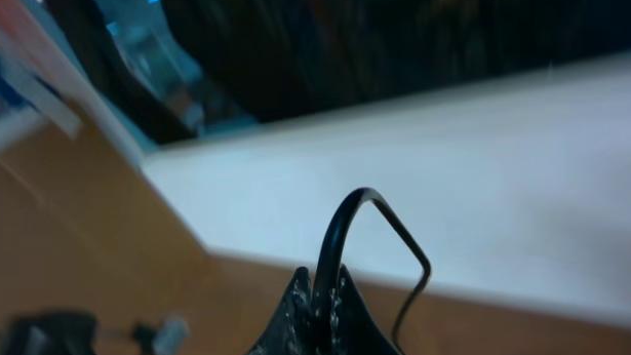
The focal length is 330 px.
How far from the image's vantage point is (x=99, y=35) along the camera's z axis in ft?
2.45

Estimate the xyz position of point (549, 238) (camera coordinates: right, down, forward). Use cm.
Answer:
(32.4, 8.5, 46.1)

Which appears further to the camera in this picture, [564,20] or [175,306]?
[175,306]

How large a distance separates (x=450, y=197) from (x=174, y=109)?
2.129ft

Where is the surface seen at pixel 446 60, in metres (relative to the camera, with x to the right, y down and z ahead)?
(0.174, -0.156, 0.440)

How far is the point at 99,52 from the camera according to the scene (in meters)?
0.79

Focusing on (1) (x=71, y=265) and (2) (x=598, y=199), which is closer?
(2) (x=598, y=199)

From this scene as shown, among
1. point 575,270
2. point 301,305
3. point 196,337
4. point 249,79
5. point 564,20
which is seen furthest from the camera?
point 196,337

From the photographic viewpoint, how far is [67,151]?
0.85 m

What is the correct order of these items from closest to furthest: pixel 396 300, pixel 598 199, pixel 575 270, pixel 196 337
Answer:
pixel 598 199, pixel 575 270, pixel 396 300, pixel 196 337

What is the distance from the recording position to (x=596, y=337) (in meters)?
0.49

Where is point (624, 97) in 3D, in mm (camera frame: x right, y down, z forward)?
(300, -77, 324)

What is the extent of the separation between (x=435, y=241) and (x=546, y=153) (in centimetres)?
23.8

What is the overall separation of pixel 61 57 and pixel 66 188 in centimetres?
32.2

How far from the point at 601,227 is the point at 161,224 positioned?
40.76 inches

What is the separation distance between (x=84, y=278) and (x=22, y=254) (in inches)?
5.93

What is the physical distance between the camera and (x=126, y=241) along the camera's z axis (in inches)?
37.28

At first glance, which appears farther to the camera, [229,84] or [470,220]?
[229,84]

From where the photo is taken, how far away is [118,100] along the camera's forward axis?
2.903 ft

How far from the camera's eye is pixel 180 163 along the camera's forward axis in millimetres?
828

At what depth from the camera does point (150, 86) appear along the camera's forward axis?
0.79 meters

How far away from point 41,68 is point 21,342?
75.7 centimetres

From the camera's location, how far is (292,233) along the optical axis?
0.79 m
